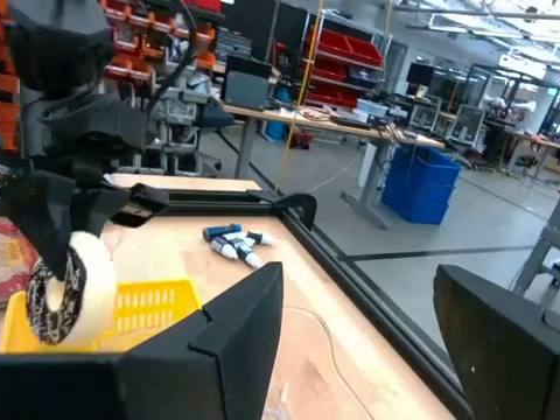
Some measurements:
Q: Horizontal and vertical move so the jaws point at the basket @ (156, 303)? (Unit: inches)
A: 7.1 inches to the left, then 6.6 inches down
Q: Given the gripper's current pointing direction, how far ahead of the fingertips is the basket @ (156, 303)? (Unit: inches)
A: 9.1 inches
